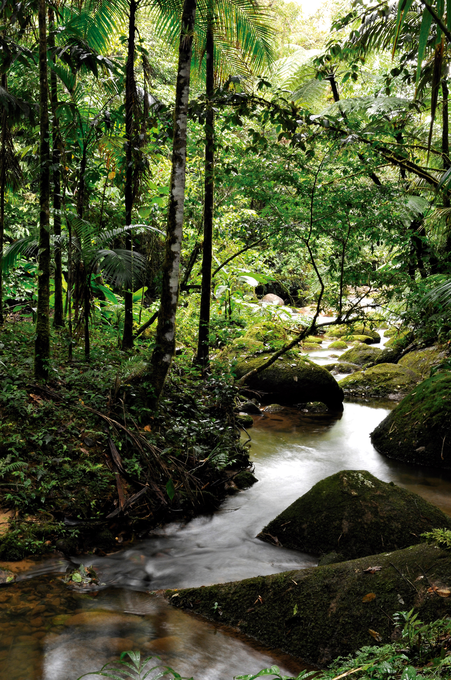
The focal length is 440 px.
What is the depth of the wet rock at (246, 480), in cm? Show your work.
Edge pixels: (236, 486), (252, 473)
Real size ~ 32.0 cm
Apparent size = sqrt((252 - 236)**2 + (486 - 473)**2) = 21 px
Depth = focal length * real size / apparent size = 440 * 32.0 / 21 = 670.5 cm
